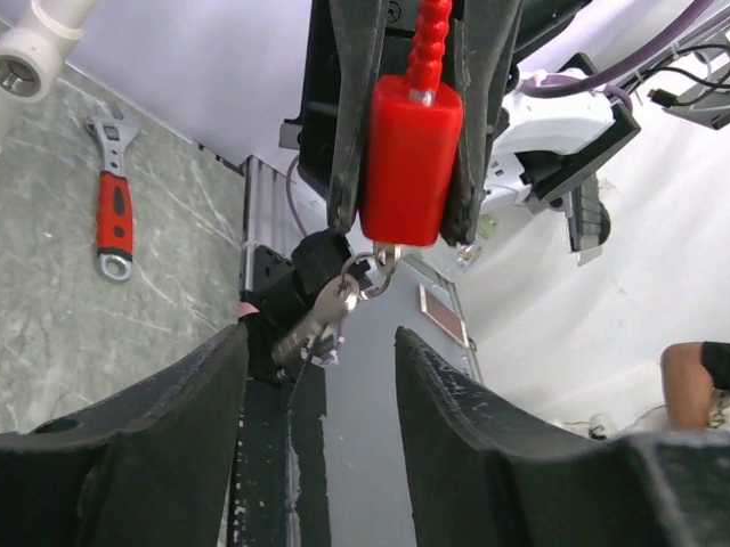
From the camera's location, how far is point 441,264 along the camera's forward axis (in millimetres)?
1110

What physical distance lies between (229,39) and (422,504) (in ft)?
2.177

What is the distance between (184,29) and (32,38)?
351mm

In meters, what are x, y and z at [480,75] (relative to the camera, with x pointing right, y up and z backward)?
(0.028, 0.048, -0.122)

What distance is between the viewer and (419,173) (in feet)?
0.329

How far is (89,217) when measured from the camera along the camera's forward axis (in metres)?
0.481

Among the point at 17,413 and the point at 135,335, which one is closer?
the point at 17,413

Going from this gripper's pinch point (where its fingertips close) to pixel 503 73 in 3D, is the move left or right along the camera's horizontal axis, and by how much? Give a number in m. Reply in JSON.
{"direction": "right", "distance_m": 0.050}

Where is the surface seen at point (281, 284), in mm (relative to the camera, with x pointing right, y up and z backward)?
(-99, -13, -578)

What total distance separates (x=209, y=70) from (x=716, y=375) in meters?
1.053

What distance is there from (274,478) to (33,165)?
38.7 centimetres

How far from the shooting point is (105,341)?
1.392 feet

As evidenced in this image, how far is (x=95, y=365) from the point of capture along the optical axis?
40.6cm

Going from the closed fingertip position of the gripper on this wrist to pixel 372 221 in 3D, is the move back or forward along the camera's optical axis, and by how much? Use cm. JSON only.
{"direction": "back", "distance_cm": 4.2}

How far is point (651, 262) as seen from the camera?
4.898 ft

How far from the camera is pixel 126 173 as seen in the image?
55.1 centimetres

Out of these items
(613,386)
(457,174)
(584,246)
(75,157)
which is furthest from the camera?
(613,386)

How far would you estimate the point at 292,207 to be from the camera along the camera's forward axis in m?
0.775

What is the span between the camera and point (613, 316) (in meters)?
1.695

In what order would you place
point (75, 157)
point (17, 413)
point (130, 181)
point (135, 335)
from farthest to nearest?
point (130, 181) > point (75, 157) > point (135, 335) > point (17, 413)

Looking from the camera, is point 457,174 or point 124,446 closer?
point 124,446

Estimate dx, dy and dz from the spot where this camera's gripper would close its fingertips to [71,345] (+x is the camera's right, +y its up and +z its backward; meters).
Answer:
(-0.233, -0.042, -0.250)

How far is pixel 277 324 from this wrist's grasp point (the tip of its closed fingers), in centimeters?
44.3

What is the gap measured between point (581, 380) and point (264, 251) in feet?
5.767

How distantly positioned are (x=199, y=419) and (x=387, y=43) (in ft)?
0.434

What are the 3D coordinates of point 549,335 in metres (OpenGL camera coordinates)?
(0.639, -0.217, -1.743)

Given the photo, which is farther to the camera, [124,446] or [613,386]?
[613,386]
